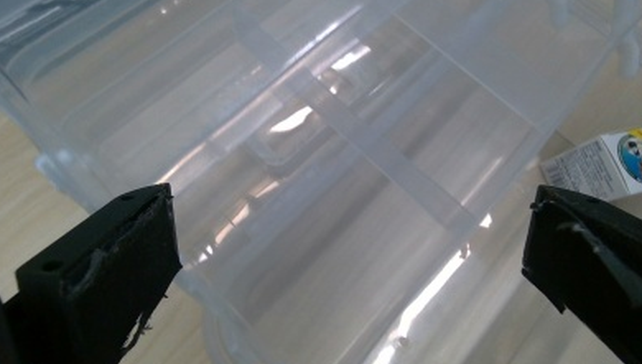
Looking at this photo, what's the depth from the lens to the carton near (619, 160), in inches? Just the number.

9.7

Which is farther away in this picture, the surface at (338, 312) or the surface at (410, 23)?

surface at (410, 23)

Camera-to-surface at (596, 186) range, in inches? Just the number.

10.4

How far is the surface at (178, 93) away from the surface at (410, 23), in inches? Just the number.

9.1

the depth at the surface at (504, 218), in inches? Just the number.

11.7

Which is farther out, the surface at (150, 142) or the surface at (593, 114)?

surface at (593, 114)

